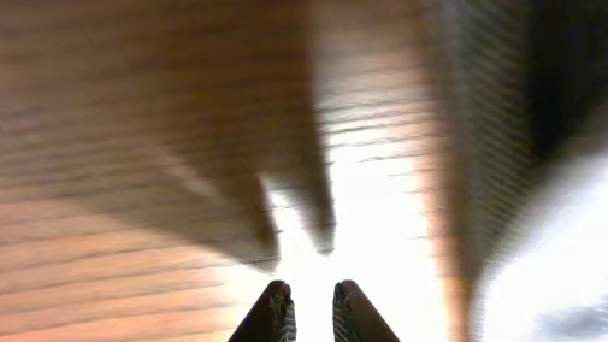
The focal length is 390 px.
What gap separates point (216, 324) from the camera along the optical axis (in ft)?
0.37

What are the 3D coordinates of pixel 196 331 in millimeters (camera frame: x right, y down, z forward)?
(-30, 46, 112)

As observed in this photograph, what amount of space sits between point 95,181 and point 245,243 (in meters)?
0.04

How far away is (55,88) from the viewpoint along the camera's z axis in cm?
7.0

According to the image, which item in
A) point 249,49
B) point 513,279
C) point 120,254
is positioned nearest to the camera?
point 249,49

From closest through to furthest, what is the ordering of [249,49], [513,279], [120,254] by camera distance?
[249,49], [120,254], [513,279]

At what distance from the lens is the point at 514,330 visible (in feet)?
0.43

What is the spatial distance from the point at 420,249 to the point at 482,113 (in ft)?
0.13

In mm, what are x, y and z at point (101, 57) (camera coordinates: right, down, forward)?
(-35, -20, 68)

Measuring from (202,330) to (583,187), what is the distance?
0.357 feet

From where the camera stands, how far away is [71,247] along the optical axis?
9.0 cm

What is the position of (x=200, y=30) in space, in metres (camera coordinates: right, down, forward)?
(-0.018, -0.025, 0.068)

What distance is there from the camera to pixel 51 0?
0.06m

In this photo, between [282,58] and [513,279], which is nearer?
[282,58]

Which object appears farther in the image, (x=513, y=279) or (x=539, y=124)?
(x=513, y=279)

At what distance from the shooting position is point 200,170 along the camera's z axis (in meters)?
0.08

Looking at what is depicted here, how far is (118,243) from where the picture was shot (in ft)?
0.30

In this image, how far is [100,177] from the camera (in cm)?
8.1

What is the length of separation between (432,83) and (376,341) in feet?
0.17

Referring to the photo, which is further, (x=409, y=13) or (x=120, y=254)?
(x=120, y=254)

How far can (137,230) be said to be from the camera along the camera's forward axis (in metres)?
0.09
